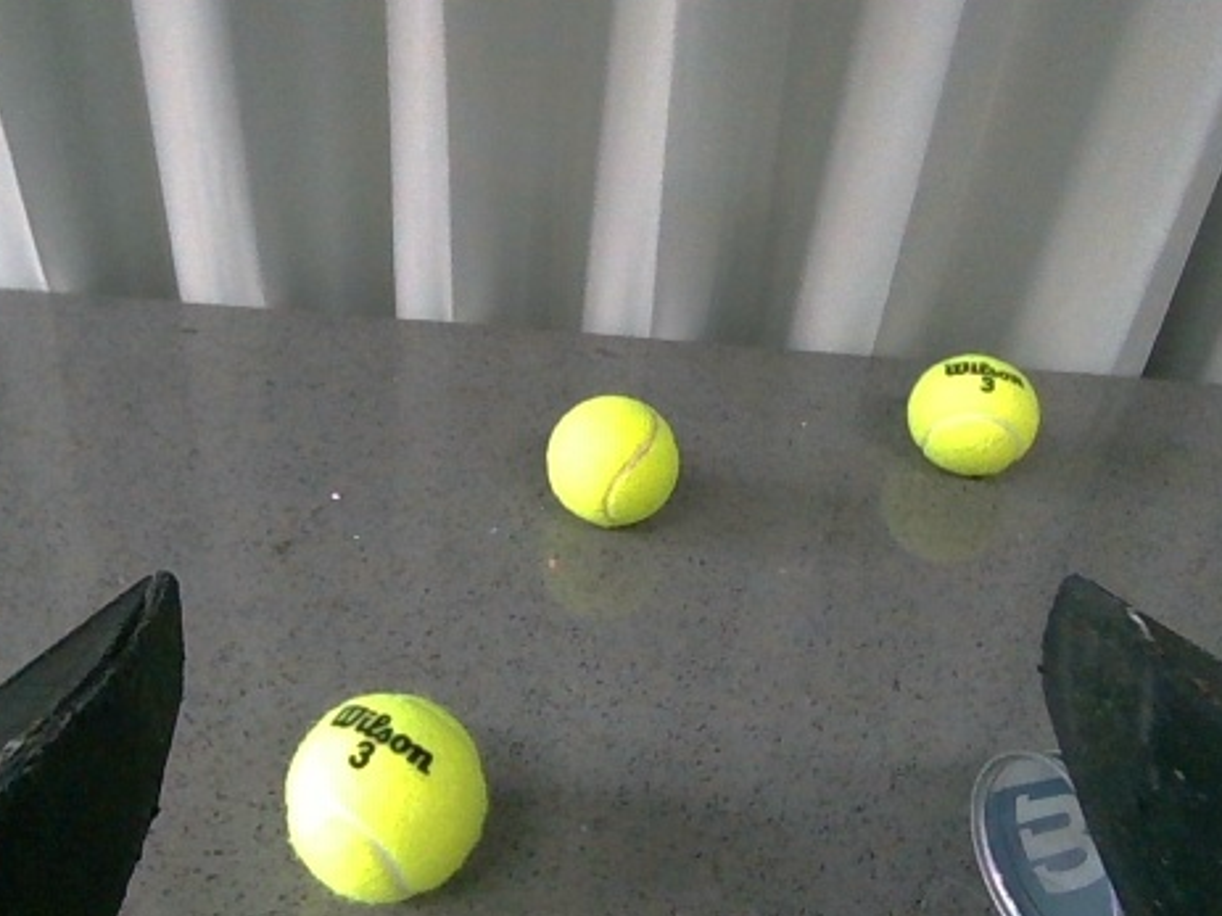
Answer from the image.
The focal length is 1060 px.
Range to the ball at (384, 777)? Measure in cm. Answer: 33.4
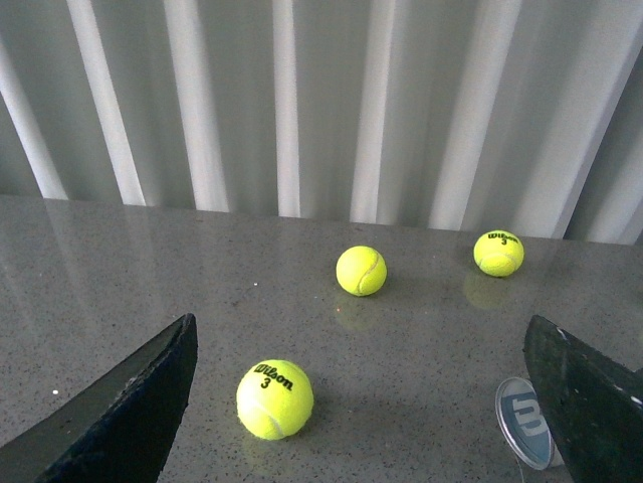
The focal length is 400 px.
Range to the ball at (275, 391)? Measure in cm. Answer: 33.3
